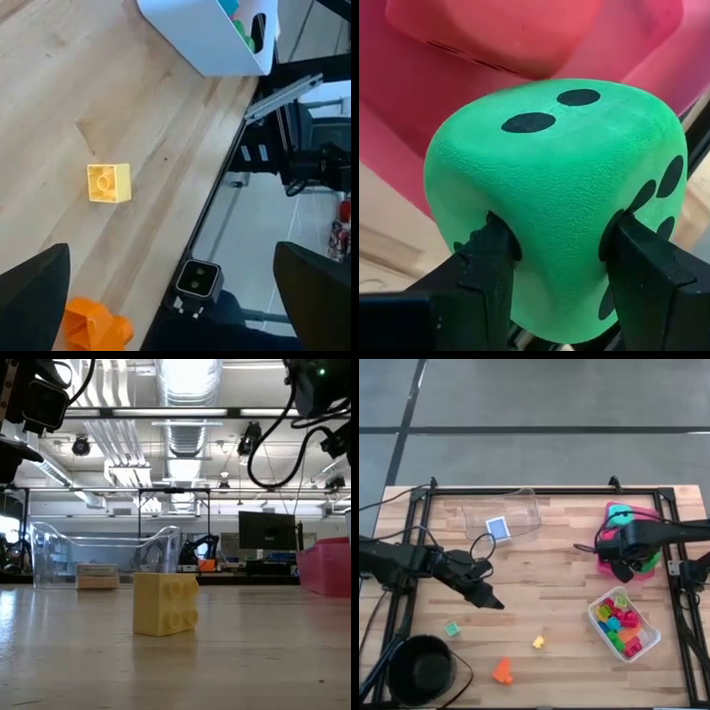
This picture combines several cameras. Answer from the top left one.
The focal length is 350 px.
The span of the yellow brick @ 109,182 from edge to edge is 4 centimeters.
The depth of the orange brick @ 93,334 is 27 centimeters.
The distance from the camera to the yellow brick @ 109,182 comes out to 29 centimeters.
